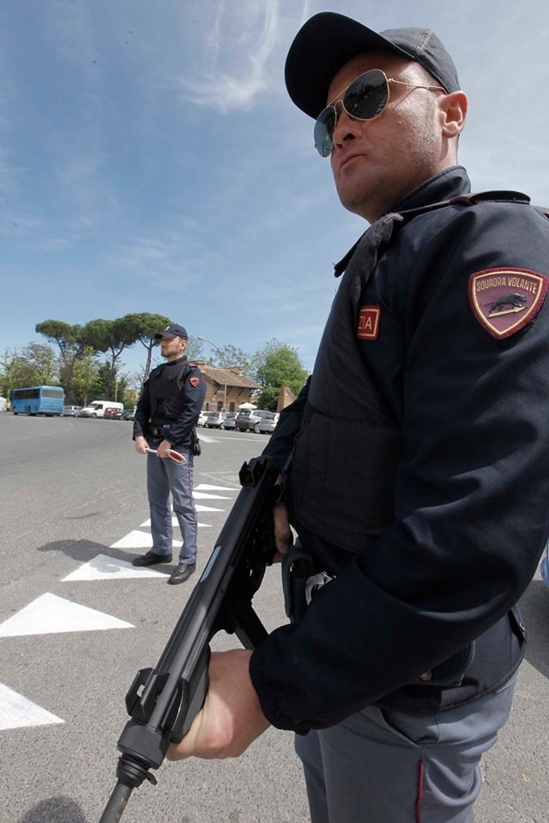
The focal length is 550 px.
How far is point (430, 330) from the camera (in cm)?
83.1
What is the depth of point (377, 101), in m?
1.140
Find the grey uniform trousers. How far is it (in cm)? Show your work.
Location: (181, 500)
Endpoints: (156, 444), (180, 562)
Size in pixels = sqrt((180 - 156)^2 + (562 - 444)^2) = 120 px
True size: about 83.1 cm
Depth = focal length * true size / size in pixels = 550 * 83.1 / 120 = 380.9 cm
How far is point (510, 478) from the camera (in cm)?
74.6
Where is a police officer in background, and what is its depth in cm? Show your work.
Location: (166, 434)
Endpoints: (171, 323), (171, 583)
Size in pixels = 583 - 323 = 260 px
True size: about 179.9 cm
Depth = focal length * true size / size in pixels = 550 * 179.9 / 260 = 380.6 cm
